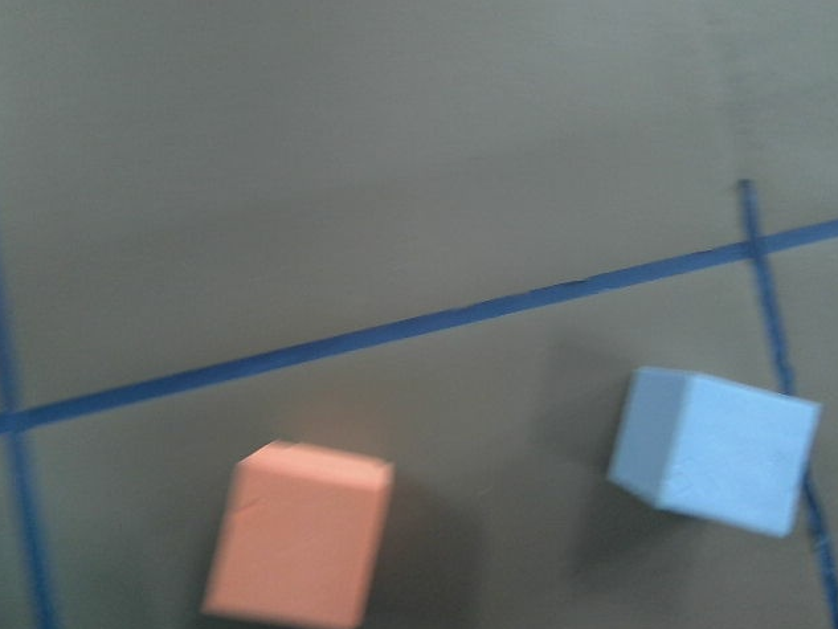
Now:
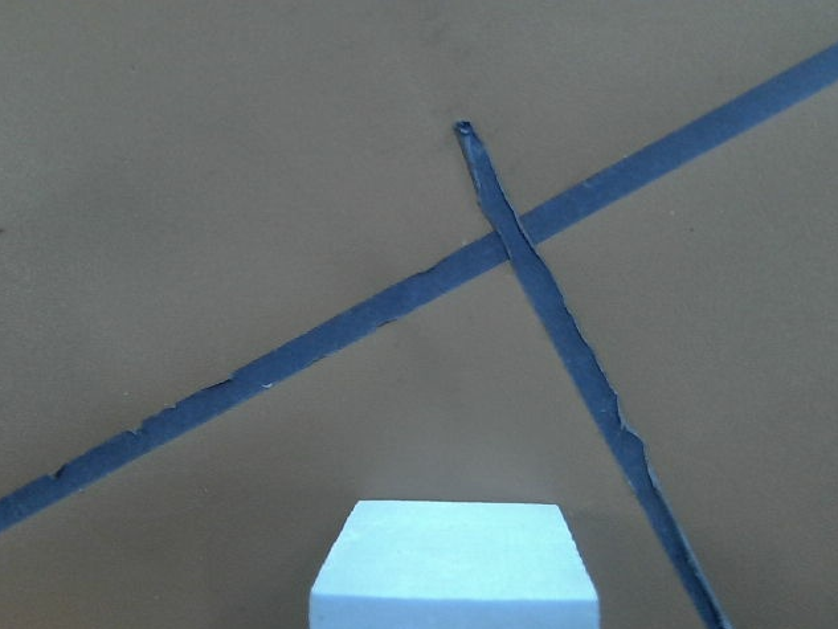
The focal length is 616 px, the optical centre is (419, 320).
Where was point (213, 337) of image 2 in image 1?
[578, 252]
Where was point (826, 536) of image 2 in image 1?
out of view
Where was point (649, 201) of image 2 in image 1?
[823, 250]
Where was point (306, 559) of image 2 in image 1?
[596, 392]
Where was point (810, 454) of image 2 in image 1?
out of view
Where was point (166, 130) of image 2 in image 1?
[584, 131]
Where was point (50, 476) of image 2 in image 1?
[457, 305]
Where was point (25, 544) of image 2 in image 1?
[428, 342]
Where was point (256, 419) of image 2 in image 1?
[590, 305]
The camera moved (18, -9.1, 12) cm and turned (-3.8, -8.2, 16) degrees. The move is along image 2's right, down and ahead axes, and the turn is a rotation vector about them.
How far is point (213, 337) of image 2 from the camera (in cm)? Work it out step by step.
In image 1: (578, 252)
Lens distortion: small
Corrected for the turn = (578, 252) rotated by (3.8, 8.2, -16) degrees = (645, 150)
Disparity in x = 645 - 213 = 432 px
Pixels from centre = 645 - 419 = 226 px
Depth = (focal length * move right - pixels from centre * move ahead) / disparity = (616 * 18 - 226 * 12) / 432 = (11088 - 2712) / 432 = 8376 / 432 = 19.4 cm
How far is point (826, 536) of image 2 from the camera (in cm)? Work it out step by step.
In image 1: out of view, so can't triangulate
Estimated depth ~ 18.0 cm
